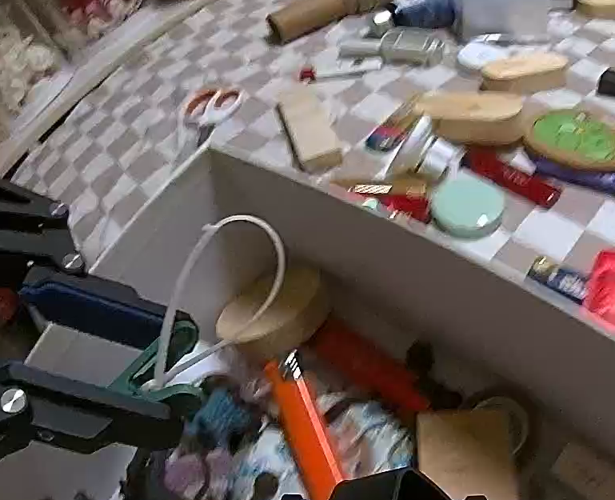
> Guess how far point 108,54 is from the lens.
27.4 inches or so.
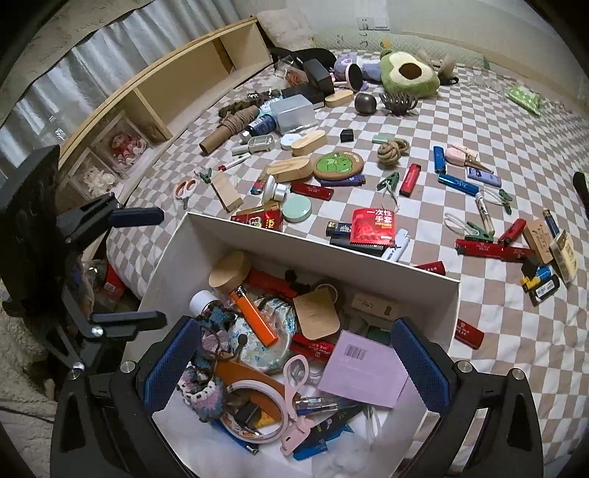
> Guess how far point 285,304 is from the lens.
10.6 inches or so.
